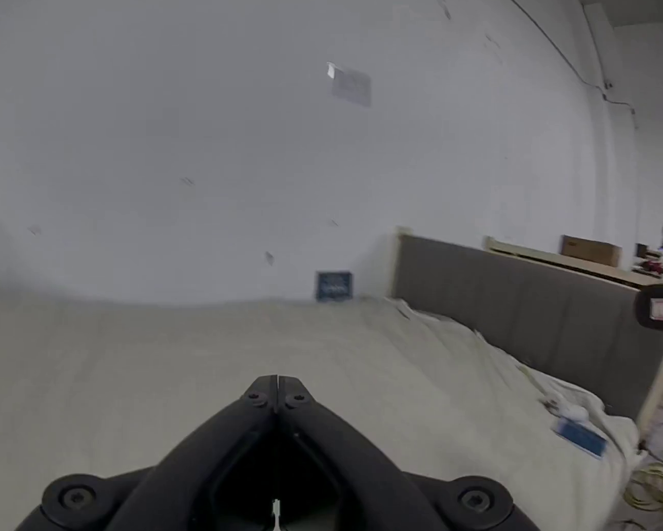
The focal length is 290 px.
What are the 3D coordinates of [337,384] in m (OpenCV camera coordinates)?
(0.021, 0.271, 0.634)

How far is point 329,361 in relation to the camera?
2.389 feet

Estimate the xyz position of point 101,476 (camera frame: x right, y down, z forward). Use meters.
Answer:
(-0.307, 0.314, 0.250)

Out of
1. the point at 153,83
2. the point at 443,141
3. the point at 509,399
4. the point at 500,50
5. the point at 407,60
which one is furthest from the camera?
the point at 500,50

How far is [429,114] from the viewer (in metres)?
1.40

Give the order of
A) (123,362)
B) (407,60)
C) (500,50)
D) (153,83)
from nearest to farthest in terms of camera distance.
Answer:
1. (123,362)
2. (153,83)
3. (407,60)
4. (500,50)

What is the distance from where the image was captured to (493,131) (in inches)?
65.95

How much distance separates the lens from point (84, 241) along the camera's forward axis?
2.670ft

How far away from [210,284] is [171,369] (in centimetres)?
54.6

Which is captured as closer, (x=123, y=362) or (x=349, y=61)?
(x=123, y=362)

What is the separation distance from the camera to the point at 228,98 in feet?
3.11

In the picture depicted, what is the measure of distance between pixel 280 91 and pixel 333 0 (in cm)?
62.1

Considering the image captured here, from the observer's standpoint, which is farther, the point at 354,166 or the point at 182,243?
the point at 354,166

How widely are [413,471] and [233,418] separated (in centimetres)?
47.3

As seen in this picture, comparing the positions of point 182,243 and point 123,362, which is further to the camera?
point 182,243

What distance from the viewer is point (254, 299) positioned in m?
1.17

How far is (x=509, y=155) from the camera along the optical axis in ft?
5.91

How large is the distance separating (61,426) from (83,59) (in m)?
1.24

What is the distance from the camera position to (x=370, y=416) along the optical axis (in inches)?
21.15

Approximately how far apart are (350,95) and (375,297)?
960 millimetres

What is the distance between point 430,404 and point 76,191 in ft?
4.26

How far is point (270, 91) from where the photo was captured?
1.01 meters

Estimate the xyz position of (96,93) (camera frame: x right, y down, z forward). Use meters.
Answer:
(-0.847, -0.650, 0.701)
